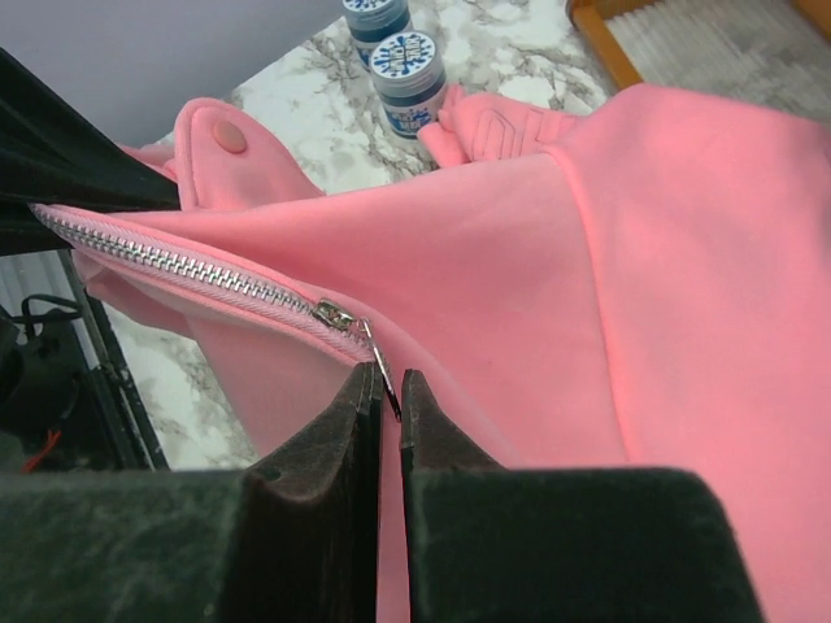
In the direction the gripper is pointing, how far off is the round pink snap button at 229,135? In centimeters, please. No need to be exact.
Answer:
Approx. 11 cm
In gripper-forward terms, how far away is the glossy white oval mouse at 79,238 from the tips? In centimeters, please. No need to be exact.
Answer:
This image doesn't seem to have a glossy white oval mouse in it.
